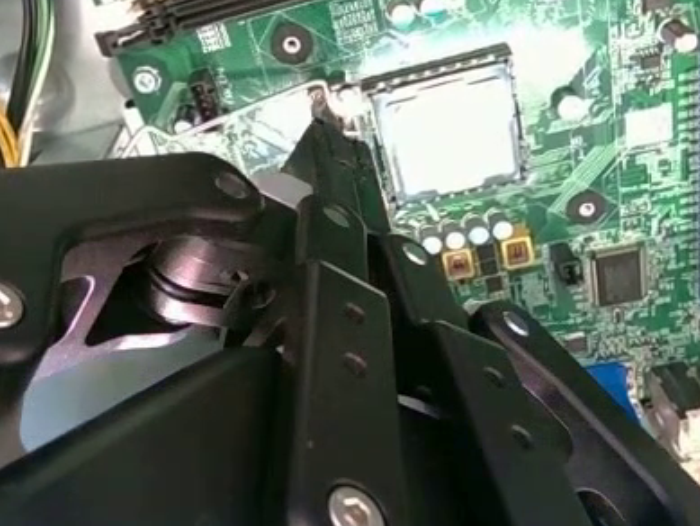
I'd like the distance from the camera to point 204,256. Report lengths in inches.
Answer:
Approximately 4.3in.
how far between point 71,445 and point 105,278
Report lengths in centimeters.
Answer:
About 3.7cm.
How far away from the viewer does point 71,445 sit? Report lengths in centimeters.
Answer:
6.5cm from the camera.
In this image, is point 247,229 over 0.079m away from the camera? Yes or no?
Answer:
Yes.
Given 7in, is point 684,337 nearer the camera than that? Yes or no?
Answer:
No.
